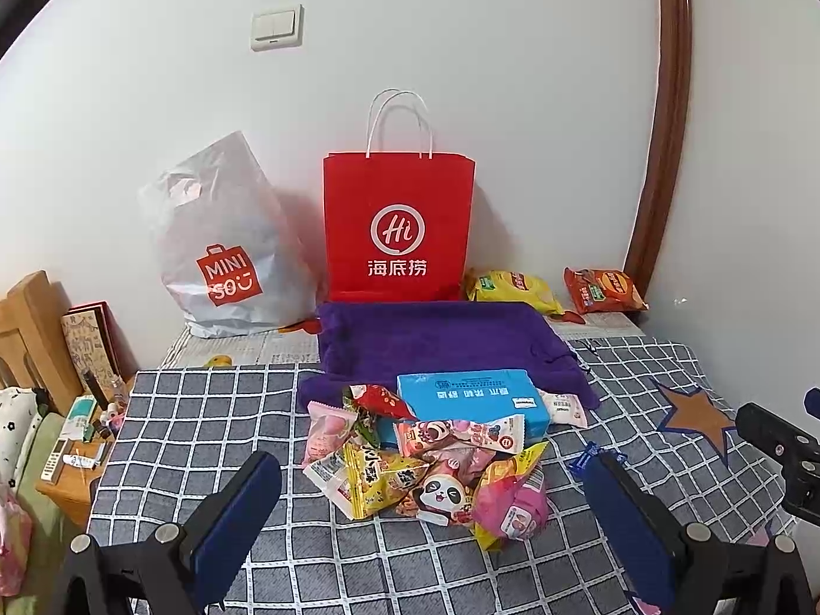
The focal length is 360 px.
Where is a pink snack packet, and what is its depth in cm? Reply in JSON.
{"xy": [329, 430], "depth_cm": 34.9}
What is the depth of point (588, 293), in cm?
70.7
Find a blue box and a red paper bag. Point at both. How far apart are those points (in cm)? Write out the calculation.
Blue box: pixel (470, 395), depth ≈ 38.2 cm
Red paper bag: pixel (398, 212), depth ≈ 52.9 cm
Difference in the image plane ≈ 27.7 cm
Depth difference = 52.9 - 38.2 = 14.7 cm
Straight-line distance = √(difference in the image plane² + depth difference²) = √(27.7² + 14.7²) = 31.4 cm
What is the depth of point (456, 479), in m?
0.31
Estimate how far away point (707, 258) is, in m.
0.57
